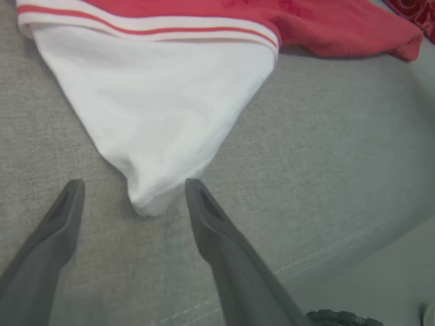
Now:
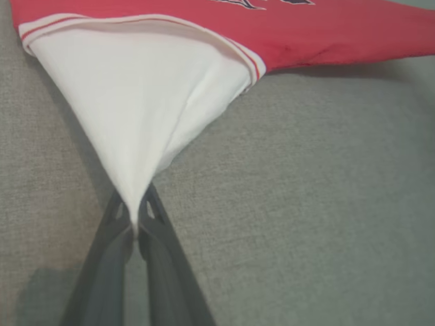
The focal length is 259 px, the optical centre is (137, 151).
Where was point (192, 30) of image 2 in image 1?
out of view
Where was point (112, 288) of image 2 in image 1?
on the gripper
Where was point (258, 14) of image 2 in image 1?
out of view
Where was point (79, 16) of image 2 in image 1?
out of view
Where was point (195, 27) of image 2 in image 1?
out of view
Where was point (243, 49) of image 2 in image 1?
out of view
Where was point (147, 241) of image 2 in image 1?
on the gripper
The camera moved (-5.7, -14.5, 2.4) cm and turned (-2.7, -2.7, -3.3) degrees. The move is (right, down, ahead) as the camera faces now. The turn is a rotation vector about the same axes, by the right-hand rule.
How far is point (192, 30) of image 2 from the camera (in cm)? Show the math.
Match in image 1: out of view, so can't triangulate
Depth ≈ 16.0 cm
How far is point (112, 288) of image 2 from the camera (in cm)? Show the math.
Match in image 1: it moves with the camera, so can't triangulate
Depth ≈ 6.2 cm
